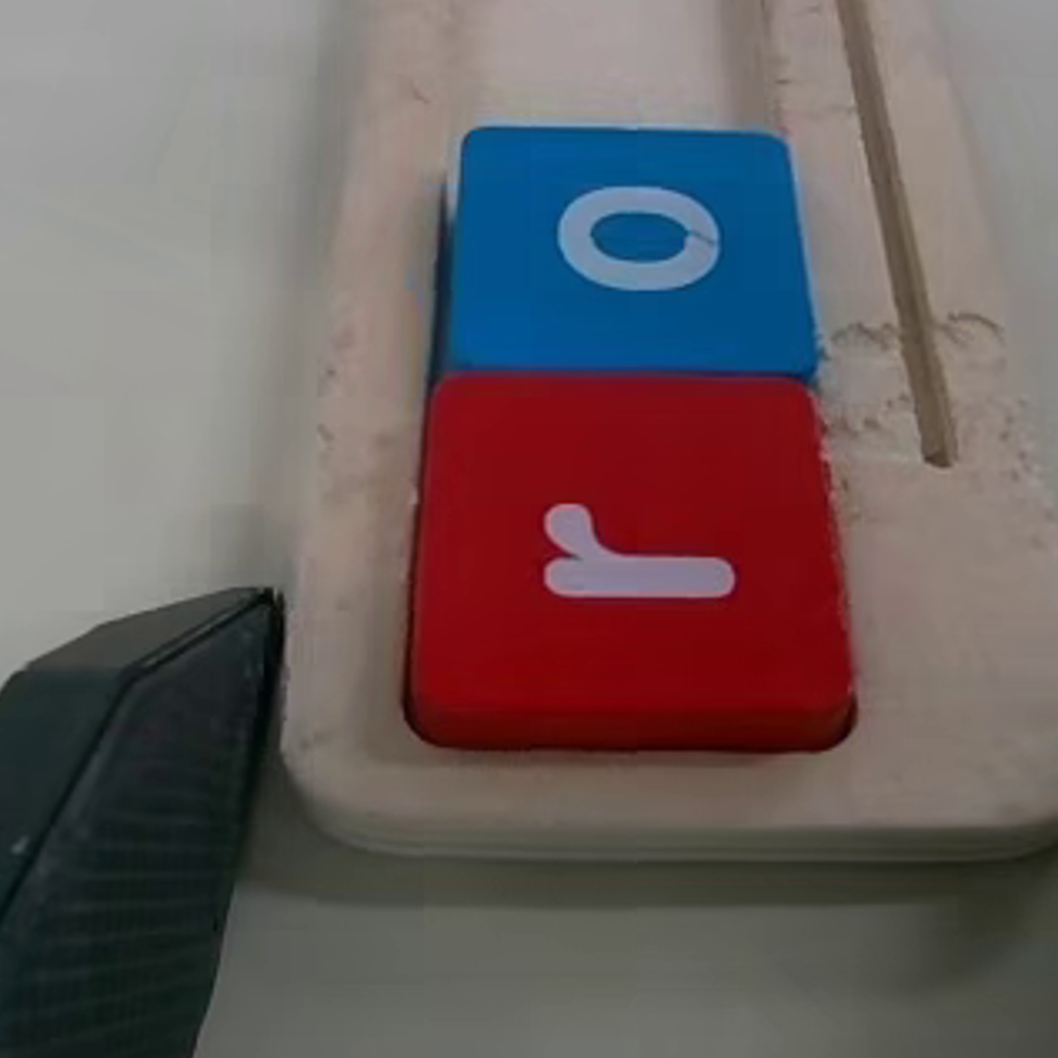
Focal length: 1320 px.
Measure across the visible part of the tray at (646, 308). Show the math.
Actual size ≈ 6.0 cm
Opposite edges: (325, 308), (1002, 308)
Apparent size = 1002 - 325 = 677 px
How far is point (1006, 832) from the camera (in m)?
0.091
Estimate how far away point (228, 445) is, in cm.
11.7
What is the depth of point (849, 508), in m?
0.104
